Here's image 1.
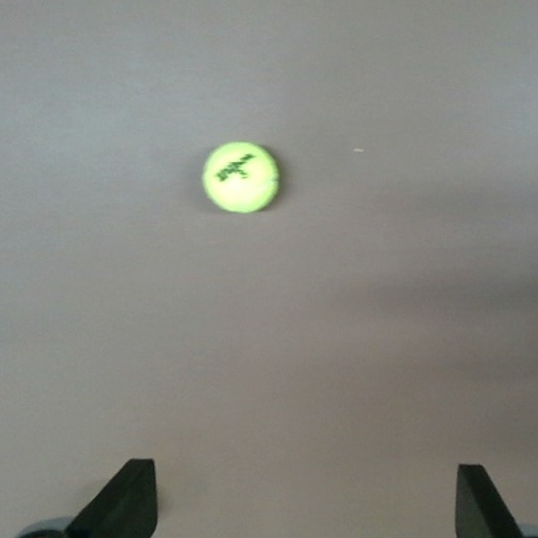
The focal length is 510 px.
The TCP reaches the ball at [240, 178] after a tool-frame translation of 8.2 cm left, 14.7 cm up and 32.8 cm forward.
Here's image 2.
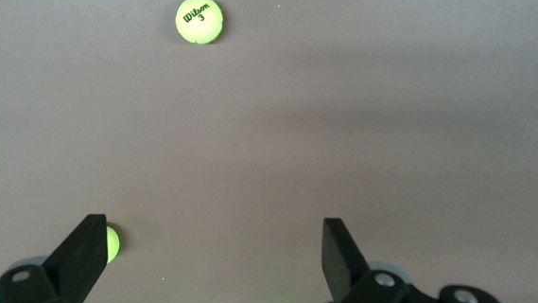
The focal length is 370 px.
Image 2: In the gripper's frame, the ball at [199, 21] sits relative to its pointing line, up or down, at 14.1 cm up.
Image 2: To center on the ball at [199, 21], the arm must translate left.
